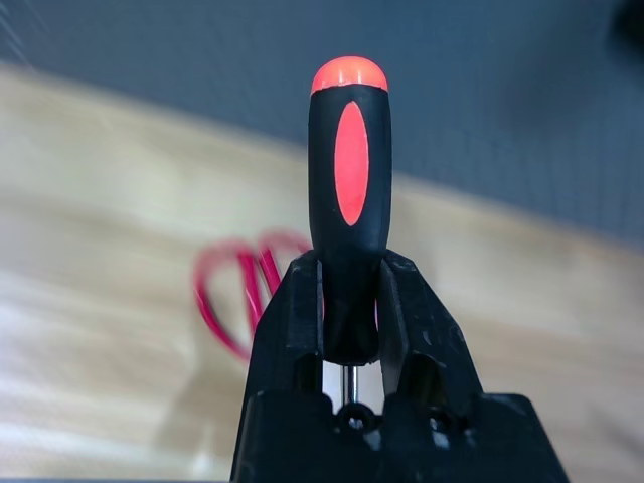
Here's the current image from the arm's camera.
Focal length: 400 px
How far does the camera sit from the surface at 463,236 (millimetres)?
About 346 mm.
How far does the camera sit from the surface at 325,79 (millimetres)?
About 108 mm.
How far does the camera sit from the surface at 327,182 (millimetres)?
About 107 mm.
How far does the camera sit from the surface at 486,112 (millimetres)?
About 262 mm.
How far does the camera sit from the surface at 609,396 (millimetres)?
About 303 mm.
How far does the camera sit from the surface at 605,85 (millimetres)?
About 235 mm.
